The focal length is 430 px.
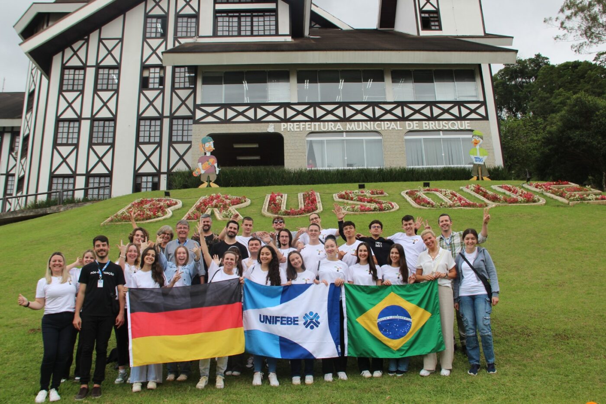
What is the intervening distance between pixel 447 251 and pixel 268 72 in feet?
78.5

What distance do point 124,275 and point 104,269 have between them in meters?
0.32

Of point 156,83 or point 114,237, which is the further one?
point 156,83

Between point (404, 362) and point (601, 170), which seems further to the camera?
point (601, 170)

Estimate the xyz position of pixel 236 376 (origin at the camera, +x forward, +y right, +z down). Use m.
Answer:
(6.32, -0.99, 2.60)

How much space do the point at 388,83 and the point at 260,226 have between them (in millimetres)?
17754

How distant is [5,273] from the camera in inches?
459

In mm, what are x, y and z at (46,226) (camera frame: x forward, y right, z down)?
(17578, -10612, 1001)

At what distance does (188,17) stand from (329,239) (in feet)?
97.9

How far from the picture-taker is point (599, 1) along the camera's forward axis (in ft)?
120

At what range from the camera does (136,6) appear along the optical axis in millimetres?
31375

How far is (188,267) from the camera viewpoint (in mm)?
6844

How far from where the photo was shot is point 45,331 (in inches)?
231

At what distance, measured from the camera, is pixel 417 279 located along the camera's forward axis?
667 centimetres

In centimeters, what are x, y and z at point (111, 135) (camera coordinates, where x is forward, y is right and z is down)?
(2981, -1342, -464)

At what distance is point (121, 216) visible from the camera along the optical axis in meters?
16.3

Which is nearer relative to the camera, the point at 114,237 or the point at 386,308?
the point at 386,308

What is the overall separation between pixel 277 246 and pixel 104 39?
1172 inches

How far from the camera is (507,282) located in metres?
10.1

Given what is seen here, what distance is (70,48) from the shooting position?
30.6 m

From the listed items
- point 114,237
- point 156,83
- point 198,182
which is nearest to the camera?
point 114,237

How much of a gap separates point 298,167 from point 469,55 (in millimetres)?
13290

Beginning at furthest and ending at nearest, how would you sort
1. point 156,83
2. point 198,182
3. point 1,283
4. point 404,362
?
point 156,83 > point 198,182 > point 1,283 > point 404,362
